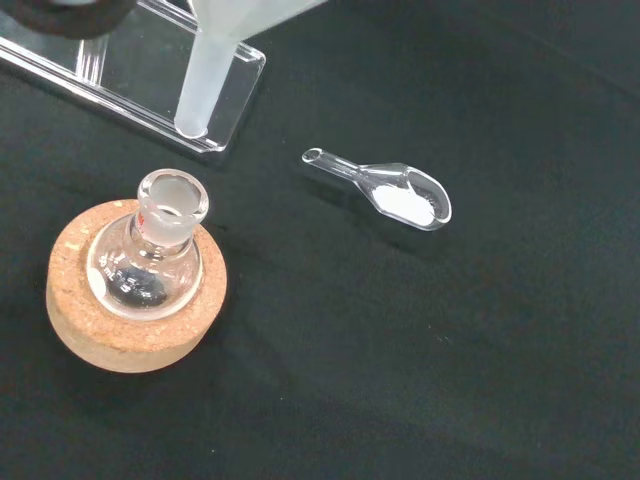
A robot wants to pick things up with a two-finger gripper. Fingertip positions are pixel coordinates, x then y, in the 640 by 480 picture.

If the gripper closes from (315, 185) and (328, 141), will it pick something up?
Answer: No

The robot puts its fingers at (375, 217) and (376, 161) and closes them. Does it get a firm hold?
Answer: Yes

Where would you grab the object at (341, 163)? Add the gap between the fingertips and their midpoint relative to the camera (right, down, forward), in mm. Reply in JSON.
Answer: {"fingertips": [[360, 219], [391, 156]], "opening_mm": 65, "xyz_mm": [36, -36, 403]}

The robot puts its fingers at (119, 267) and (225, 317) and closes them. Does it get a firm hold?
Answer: No

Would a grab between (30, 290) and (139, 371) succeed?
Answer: No

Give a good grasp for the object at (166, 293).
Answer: [[87, 195], [229, 264]]

